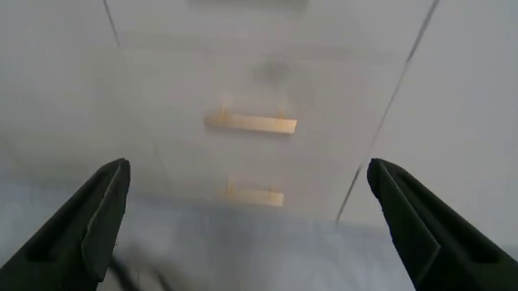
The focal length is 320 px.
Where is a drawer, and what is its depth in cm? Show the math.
Pixel: (368, 28)
Edges: (116, 30), (418, 30)
Size in the image = 418 - 116 = 302 px
Physical size ≈ 41.2 cm
Depth = focal length * physical size / size in the image = 320 * 41.2 / 302 = 43.7 cm
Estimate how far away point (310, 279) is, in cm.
75.7
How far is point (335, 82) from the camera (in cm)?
47.6
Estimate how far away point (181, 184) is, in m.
0.81
